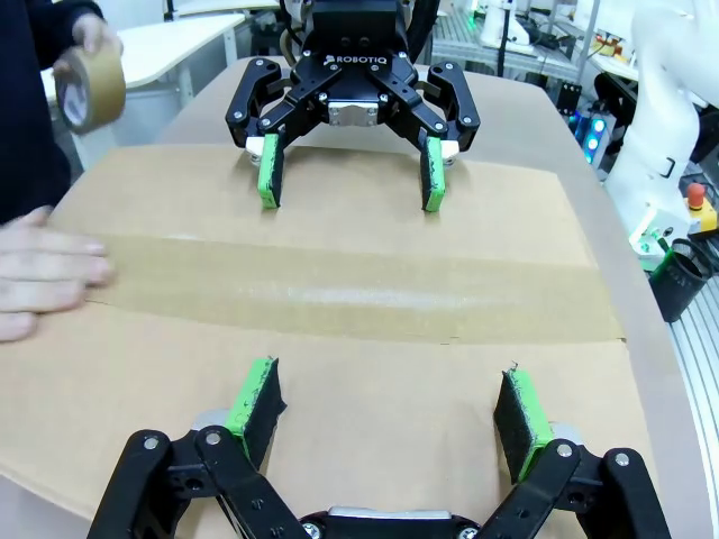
Query: Roughly how far is the spot at pixel (474, 39) from the spot at pixel (672, 322) in the actual scene? Reply in plain English.
Result: 132.0 cm or so.
Query: Give me the range from the camera to the spot at pixel (457, 417). Reply in plain English.
Result: 14.1 cm, roughly.
Query: Can you tell how far the spot at pixel (35, 321) is from the camera? Reply in plain English.
Result: It's 16.6 cm away.
Query: how far away is the spot at pixel (135, 442) from the camera in this shot
Reply in plain English.
Result: I'd estimate 8.8 cm.
Query: Does the camera see the spot at pixel (540, 28) from a shorter distance than the spot at pixel (598, 331)? Return a boolean.
Result: false
